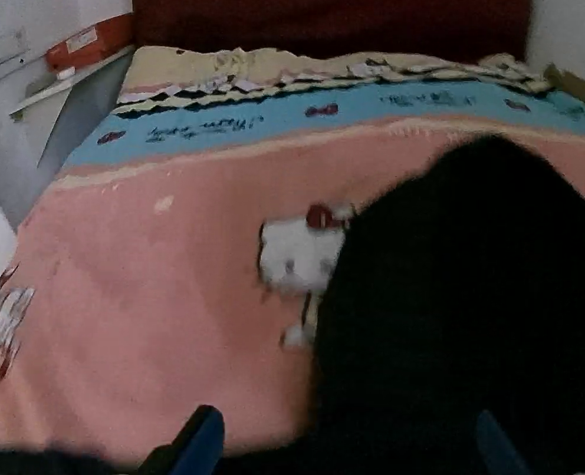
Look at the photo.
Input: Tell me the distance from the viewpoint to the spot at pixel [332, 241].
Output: Approximately 41.4 cm
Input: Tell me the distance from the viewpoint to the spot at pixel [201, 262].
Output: Approximately 39.7 cm
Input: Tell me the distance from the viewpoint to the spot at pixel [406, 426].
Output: Approximately 17.0 cm
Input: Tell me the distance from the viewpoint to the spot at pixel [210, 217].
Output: Approximately 47.0 cm
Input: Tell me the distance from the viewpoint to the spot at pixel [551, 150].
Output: Approximately 63.9 cm
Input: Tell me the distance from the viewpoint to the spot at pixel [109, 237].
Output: Approximately 45.9 cm
